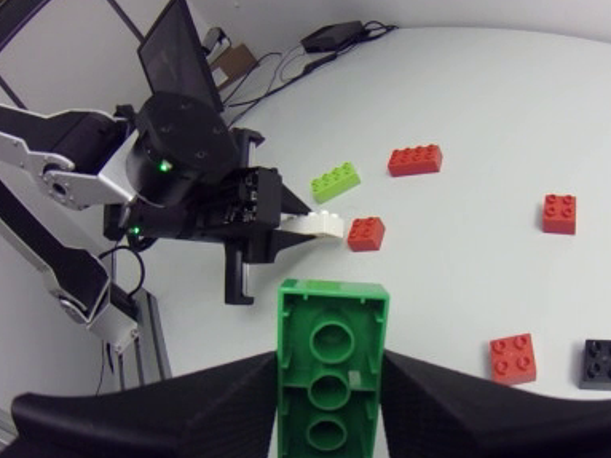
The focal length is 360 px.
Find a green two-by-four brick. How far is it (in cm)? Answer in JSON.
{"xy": [339, 179], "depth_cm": 46.5}
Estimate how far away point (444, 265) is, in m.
0.329
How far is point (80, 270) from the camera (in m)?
0.405
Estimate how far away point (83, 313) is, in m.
0.408
